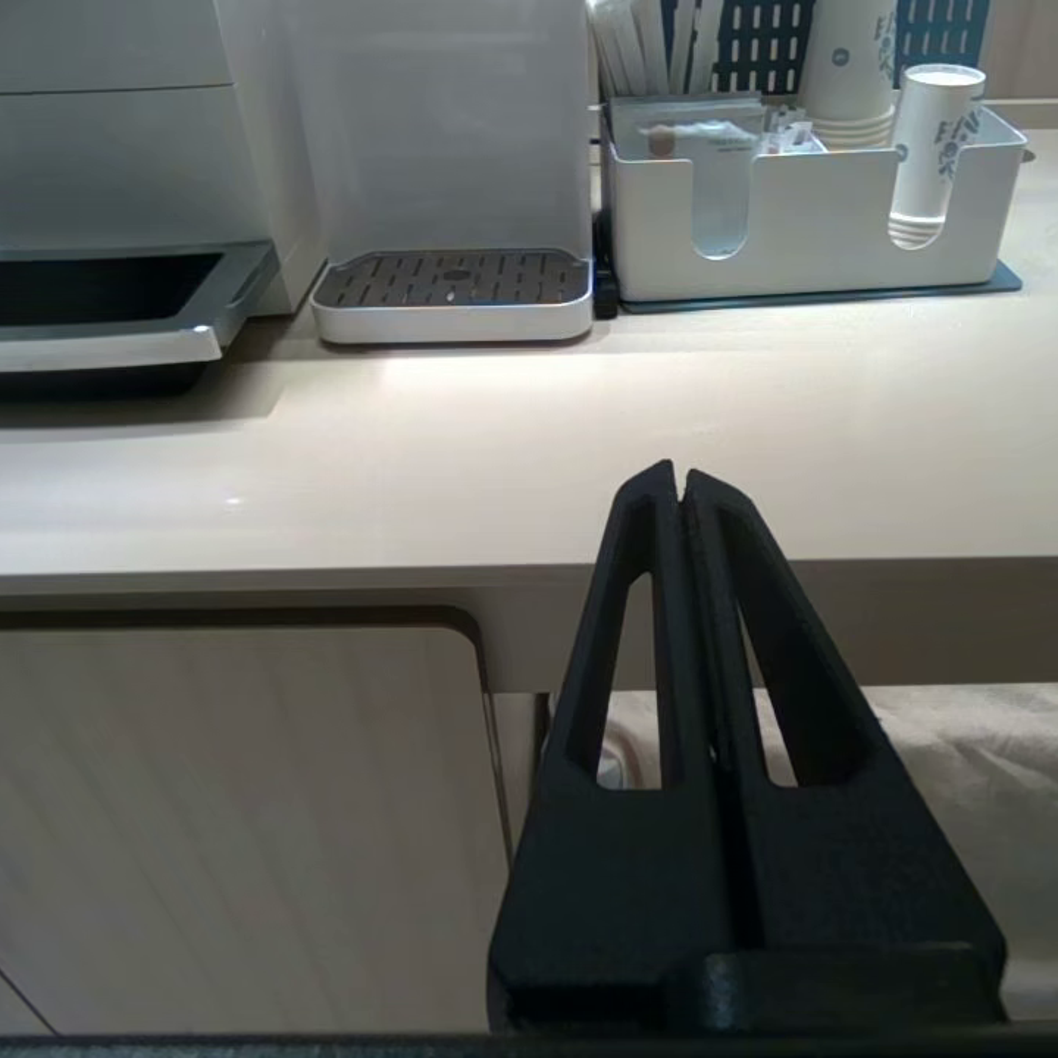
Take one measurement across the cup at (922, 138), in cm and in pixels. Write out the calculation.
Actual span ≈ 4.7 cm
Edge pixels: (892, 133), (962, 146)
Span in the image = √((962 - 892)² + (146 - 133)²) = 71 px
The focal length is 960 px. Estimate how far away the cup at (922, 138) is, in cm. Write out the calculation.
Depth = focal length · actual span / span in the image = 960 · 4.7 / 71 = 63.5 cm
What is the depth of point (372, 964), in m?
0.72
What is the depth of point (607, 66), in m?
0.63
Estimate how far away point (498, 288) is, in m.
0.65
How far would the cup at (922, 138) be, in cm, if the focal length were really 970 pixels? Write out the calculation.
Depth = focal length · actual span / span in the image = 970 · 4.7 / 71 = 64.2 cm
